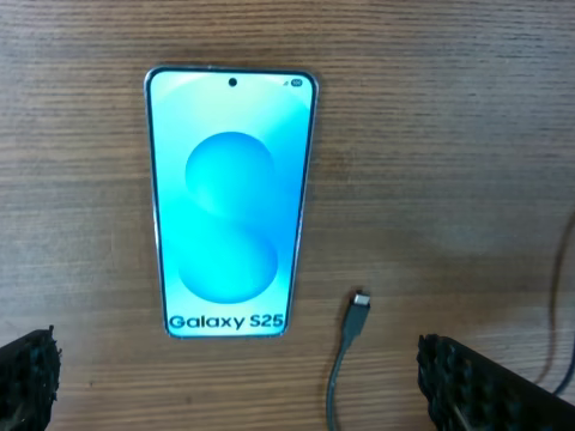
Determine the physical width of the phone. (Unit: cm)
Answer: 6.9
